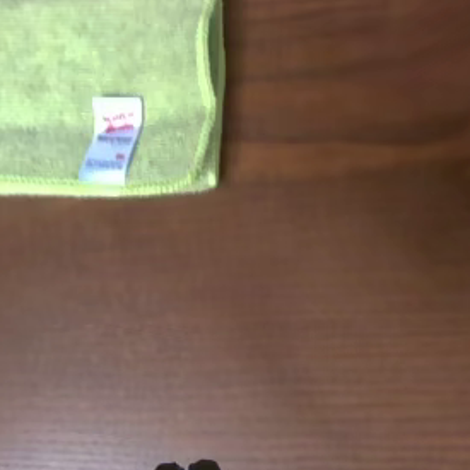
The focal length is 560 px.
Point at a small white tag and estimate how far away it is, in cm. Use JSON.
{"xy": [117, 110], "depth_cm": 23.9}
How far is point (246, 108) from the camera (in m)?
0.248
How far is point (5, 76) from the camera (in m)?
0.248
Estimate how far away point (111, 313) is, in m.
0.249
